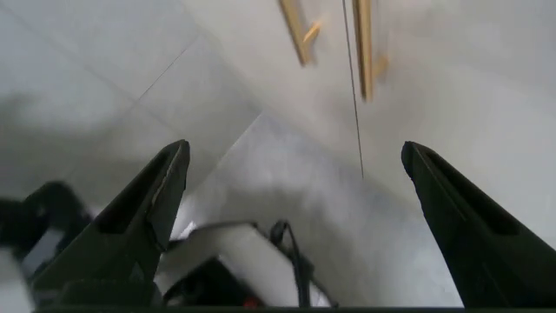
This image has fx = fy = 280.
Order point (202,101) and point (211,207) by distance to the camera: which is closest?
point (202,101)
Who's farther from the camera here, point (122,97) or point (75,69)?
point (122,97)
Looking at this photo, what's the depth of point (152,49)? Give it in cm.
approximately 56.8 cm
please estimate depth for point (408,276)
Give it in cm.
approximately 67.6 cm
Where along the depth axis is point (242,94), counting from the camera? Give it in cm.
approximately 81.6 cm
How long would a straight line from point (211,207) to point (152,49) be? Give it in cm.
approximately 57.2 cm
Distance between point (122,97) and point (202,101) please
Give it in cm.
approximately 19.4 cm
